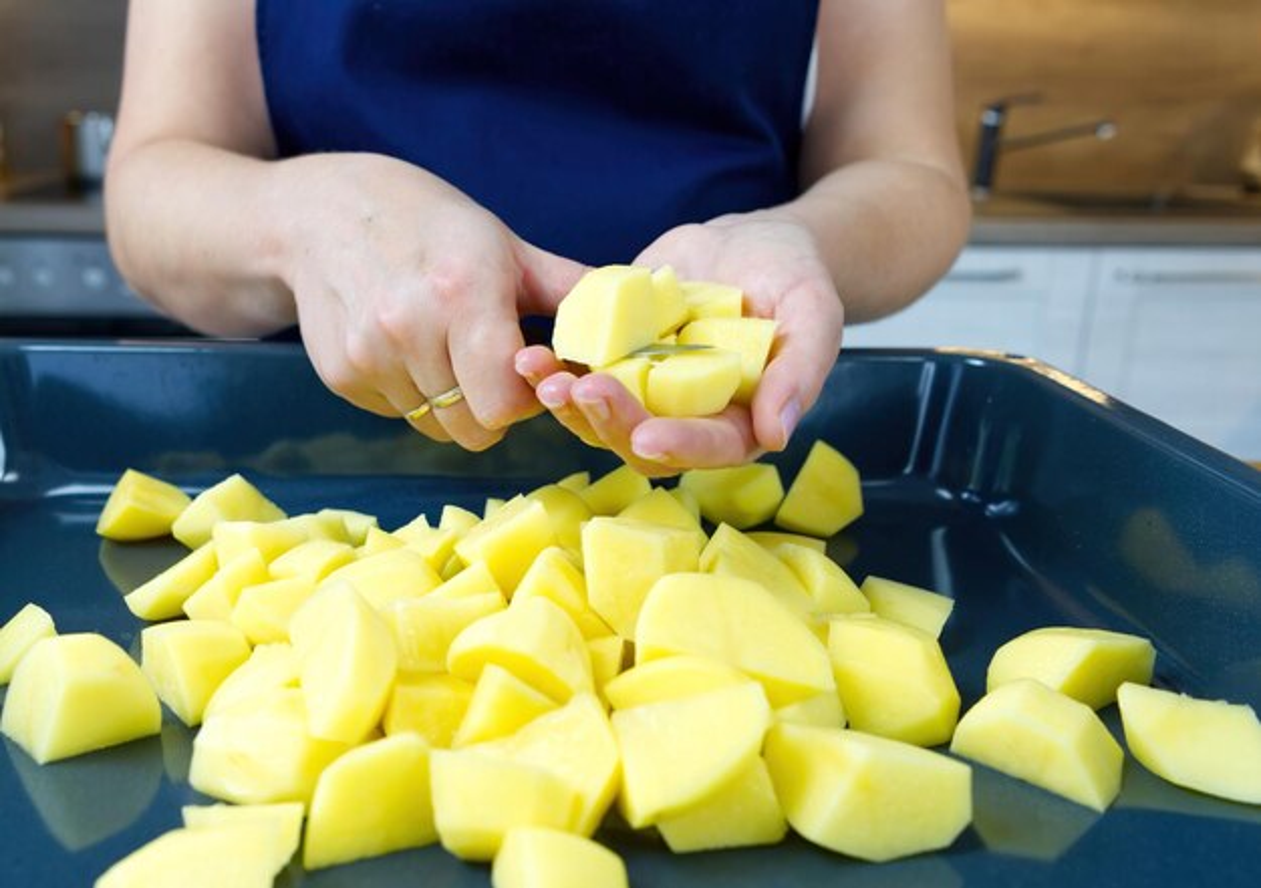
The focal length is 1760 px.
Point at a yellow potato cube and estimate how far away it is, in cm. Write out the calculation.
Location: (867, 792)
Opposite edges: (766, 762), (969, 820)
Apparent size = sqrt((969 - 766)**2 + (820 - 762)**2) = 211 px
Actual size ~ 4.2 cm
Distance from the camera = focal length * actual size / apparent size = 1760 * 4.2 / 211 = 35.0 cm
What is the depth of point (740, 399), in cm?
39.6
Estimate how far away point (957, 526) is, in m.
0.49
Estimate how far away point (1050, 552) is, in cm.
47.3
